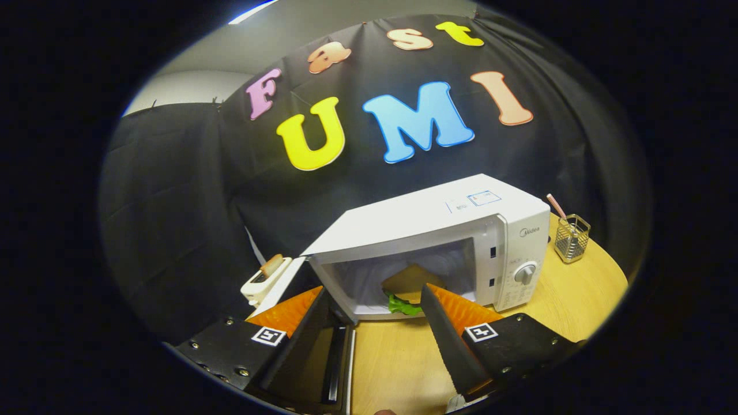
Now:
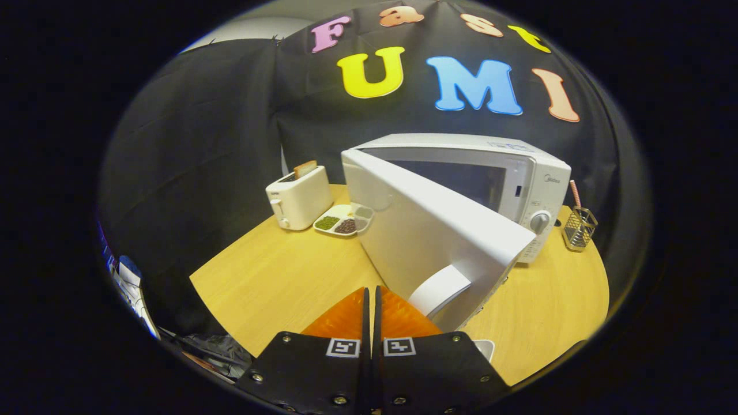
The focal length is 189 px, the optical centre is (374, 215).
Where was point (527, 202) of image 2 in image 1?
[506, 261]
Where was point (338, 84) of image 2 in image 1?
[283, 157]
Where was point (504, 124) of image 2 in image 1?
[459, 154]
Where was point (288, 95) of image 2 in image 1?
[240, 176]
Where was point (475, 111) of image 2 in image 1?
[426, 152]
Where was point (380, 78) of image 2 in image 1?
[322, 142]
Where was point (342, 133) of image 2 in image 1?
[301, 213]
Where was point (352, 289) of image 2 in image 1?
[355, 378]
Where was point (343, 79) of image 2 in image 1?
[286, 151]
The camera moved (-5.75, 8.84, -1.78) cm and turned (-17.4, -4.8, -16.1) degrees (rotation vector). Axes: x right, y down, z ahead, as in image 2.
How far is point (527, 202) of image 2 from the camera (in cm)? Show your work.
Match in image 1: (506, 261)
Lens distortion: too large to triangulate
Estimated depth ~ 22.2 cm
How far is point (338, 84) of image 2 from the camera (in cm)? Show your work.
Match in image 1: (283, 157)
Lens distortion: too large to triangulate
Estimated depth ~ 63.0 cm
